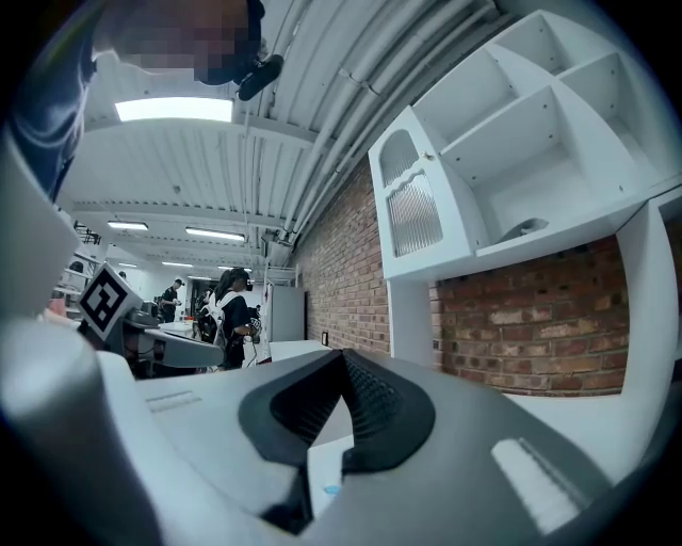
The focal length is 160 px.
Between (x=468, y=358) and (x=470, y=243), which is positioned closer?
(x=470, y=243)

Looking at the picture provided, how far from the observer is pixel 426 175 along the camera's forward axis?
0.406 metres

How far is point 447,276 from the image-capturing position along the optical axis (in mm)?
540

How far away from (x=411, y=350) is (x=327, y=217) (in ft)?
6.115

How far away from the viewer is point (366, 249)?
122.0cm

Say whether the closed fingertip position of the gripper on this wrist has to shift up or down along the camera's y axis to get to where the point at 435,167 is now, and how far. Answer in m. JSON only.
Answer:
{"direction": "up", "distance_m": 0.342}

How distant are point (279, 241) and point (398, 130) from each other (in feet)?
10.279

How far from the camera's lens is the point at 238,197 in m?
2.249

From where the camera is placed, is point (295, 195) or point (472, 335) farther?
point (295, 195)

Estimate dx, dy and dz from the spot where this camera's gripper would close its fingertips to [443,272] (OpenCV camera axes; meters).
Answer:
(0.324, -0.044, 0.356)

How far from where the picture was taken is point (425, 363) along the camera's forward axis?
21.58 inches

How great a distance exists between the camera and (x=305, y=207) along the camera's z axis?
2056 millimetres

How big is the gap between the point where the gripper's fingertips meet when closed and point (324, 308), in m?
1.798

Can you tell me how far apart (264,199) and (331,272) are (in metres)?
1.808

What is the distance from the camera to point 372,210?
3.871ft

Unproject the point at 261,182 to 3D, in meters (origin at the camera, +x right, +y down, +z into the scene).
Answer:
(-1.195, -1.261, 2.034)

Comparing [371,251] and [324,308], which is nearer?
[371,251]

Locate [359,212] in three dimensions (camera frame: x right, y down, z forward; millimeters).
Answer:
(137, -488, 1337)

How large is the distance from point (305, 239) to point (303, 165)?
1388 mm

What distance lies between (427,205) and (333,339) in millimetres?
1516

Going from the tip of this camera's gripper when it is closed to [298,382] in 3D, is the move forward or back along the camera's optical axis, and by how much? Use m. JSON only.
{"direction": "back", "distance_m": 0.047}

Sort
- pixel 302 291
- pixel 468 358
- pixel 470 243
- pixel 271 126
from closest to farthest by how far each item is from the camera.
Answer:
pixel 470 243 → pixel 468 358 → pixel 271 126 → pixel 302 291

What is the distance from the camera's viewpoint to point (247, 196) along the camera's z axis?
226.4 centimetres

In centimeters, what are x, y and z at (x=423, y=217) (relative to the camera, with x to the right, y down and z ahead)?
(23.4, -15.4, 43.3)

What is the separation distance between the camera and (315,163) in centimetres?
151.3

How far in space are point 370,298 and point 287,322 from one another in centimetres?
162.5

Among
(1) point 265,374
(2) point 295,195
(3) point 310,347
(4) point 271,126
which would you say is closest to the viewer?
(1) point 265,374
